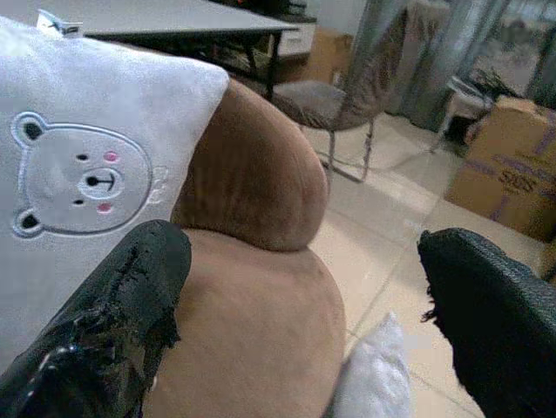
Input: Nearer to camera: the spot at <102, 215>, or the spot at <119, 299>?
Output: spot at <119, 299>
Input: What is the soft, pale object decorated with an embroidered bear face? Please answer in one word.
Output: Pillow
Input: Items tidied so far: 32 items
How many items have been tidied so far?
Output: So far, 32 items have been tidied.
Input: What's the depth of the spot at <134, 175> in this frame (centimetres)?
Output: 29.7
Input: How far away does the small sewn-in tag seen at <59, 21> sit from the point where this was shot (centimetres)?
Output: 27.7
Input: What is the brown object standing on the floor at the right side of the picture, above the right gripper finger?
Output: It is a cardboard box.
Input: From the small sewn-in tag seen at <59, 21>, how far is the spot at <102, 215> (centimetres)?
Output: 15.5
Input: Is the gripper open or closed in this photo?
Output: The gripper is open.
